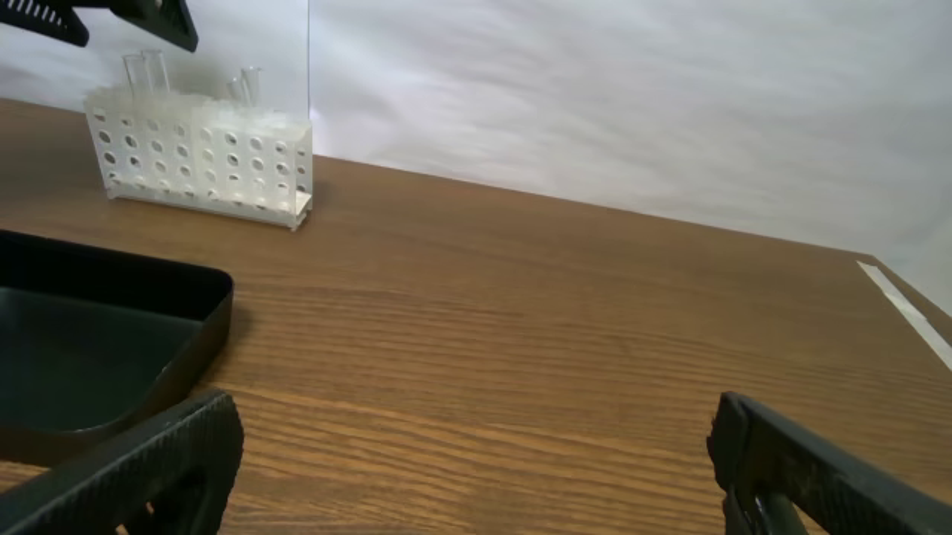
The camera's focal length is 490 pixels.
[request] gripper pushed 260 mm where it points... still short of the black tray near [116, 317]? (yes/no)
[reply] No.
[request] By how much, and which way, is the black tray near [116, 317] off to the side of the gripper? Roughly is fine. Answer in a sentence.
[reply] In the left-right direction, the black tray near [116, 317] is displaced from the claw by 24 cm left.
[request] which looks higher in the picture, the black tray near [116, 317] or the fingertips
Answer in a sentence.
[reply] In the picture, the black tray near [116, 317] appears higher than the fingertips.
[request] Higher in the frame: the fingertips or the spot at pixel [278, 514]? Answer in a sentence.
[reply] The fingertips are higher in the frame.
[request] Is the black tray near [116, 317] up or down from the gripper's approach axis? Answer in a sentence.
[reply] To aim directly at the black tray near [116, 317], the end effector must shift, in its own frame, down.
